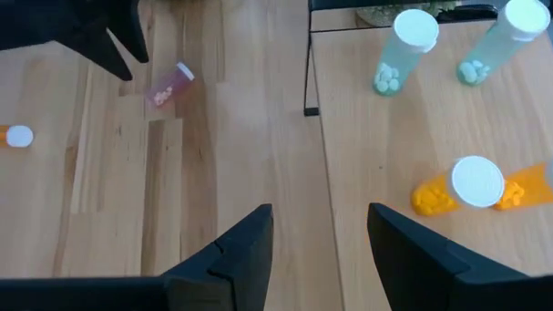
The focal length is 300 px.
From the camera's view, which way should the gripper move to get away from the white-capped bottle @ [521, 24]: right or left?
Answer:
Left.
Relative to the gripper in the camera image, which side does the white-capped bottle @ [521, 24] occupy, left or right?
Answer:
Right.
